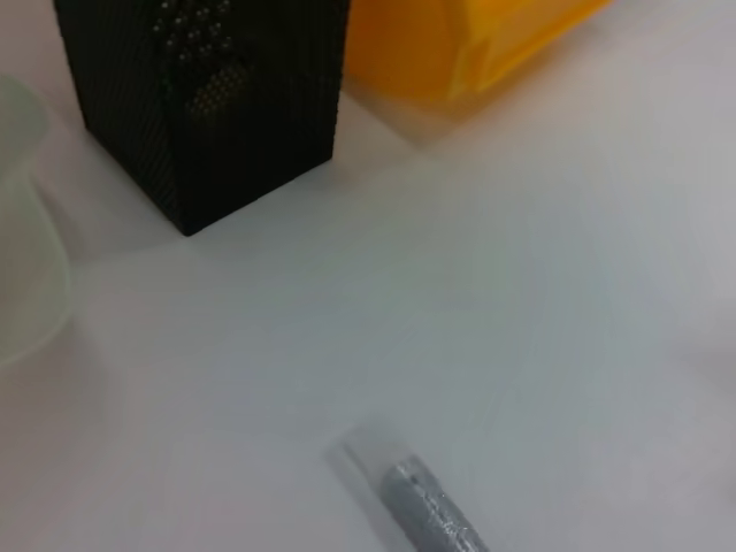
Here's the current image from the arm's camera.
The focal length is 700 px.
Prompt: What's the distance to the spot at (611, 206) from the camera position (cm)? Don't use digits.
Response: Thirty centimetres.

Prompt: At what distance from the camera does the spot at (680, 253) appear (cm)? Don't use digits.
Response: Twenty-nine centimetres.

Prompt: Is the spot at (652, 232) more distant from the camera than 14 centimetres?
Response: Yes.

